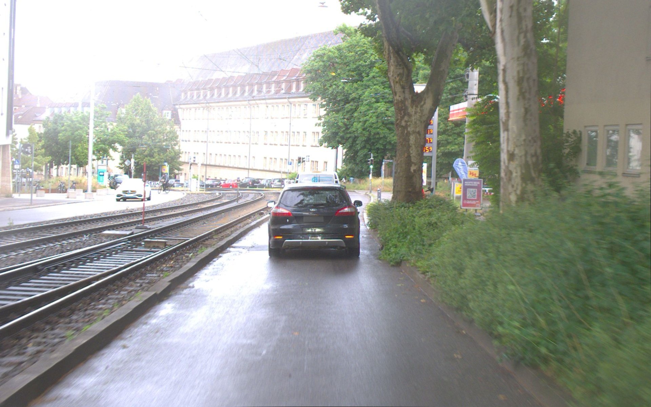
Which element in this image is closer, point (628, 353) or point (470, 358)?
point (628, 353)

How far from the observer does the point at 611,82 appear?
30.5 metres

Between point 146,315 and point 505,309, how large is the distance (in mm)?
4661

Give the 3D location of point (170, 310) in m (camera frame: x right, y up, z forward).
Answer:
(-1.80, -1.30, 13.67)

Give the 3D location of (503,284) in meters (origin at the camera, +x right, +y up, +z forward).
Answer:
(1.56, -0.73, 10.04)

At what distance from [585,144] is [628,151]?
3.10m

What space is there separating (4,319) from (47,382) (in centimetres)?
435

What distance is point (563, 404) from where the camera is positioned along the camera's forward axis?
7.57m

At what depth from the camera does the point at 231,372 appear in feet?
30.6

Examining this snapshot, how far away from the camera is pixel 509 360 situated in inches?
358

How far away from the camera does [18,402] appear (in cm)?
745

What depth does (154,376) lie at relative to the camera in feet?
30.0

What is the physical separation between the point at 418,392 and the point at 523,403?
0.86m

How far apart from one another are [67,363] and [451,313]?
19.2 feet

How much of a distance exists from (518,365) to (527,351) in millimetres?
289

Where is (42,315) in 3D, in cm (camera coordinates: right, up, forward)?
(-320, -131, 1328)

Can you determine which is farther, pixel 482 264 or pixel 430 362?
pixel 482 264

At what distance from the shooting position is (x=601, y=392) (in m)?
7.09

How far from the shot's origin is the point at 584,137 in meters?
32.5

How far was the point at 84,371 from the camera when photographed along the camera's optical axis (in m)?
9.36

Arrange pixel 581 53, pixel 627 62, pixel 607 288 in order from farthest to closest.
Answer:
pixel 581 53 > pixel 627 62 > pixel 607 288

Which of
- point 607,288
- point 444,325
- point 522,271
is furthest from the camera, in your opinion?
point 444,325

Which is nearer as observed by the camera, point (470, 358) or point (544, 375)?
point (544, 375)
